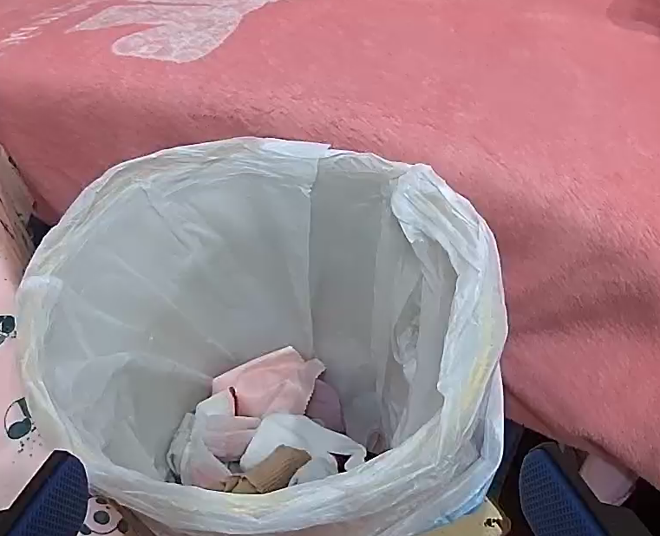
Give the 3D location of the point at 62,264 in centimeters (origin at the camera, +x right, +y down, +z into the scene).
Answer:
(-15.0, -0.4, 27.6)

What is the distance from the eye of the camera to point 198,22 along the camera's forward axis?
18.21 inches

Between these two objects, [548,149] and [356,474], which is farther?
[548,149]

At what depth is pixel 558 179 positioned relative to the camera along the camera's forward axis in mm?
290

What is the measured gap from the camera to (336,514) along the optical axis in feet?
0.58

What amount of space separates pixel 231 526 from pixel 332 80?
0.981 feet

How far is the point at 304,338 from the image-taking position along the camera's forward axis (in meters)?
0.45

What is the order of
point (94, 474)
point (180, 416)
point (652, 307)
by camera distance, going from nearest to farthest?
point (94, 474), point (652, 307), point (180, 416)

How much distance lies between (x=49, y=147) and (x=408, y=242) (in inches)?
15.19

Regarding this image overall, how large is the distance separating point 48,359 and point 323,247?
0.655 ft

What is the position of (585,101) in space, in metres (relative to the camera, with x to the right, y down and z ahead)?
(0.186, -0.123, 0.348)

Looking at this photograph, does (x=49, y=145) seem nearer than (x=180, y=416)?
No

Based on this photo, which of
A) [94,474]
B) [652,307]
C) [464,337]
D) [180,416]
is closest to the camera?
[94,474]

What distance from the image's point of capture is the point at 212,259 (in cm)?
38.9

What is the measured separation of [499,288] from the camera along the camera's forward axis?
25.4cm

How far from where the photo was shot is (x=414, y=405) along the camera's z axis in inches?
12.71

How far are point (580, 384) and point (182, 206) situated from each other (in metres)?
0.29

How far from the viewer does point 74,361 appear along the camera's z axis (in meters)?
0.26

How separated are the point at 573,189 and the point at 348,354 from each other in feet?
0.74

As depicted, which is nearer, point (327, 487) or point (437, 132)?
point (327, 487)

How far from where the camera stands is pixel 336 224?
35.4 centimetres

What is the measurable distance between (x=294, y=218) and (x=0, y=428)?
22.8 cm

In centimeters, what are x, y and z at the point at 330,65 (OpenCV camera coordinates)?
(0.1, -15.2, 38.5)
